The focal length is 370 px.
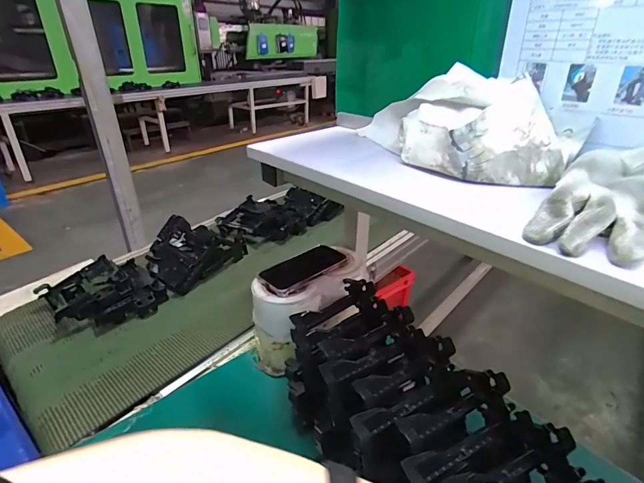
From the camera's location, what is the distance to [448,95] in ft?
1.448

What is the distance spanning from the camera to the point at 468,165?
0.398 m

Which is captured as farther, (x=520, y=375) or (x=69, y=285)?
(x=520, y=375)

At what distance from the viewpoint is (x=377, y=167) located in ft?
1.852

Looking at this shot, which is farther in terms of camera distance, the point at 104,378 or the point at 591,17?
the point at 104,378

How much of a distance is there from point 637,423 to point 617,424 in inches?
2.84

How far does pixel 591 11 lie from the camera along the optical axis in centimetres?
37.3

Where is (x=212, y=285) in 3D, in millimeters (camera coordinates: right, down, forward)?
(-280, 113, 956)

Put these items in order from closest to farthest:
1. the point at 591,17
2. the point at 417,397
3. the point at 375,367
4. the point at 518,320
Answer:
the point at 591,17 → the point at 417,397 → the point at 375,367 → the point at 518,320

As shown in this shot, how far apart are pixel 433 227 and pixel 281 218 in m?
0.805

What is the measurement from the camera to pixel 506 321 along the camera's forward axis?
2090 mm

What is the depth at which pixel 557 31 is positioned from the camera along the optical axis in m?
0.397

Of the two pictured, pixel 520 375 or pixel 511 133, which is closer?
pixel 511 133

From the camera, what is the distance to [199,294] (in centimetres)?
92.5

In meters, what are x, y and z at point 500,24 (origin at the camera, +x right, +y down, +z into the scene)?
(0.211, -0.257, 0.444)

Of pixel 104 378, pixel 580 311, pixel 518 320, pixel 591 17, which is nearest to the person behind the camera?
pixel 591 17

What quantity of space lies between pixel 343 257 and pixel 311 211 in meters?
0.539

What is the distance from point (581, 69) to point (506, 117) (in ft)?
0.294

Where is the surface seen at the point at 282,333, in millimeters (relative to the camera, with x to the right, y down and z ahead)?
(-69, 160, 648)

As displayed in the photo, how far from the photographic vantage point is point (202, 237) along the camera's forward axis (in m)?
1.050

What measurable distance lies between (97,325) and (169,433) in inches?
27.19

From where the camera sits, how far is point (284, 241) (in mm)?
1148

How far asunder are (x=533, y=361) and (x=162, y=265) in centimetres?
185.9
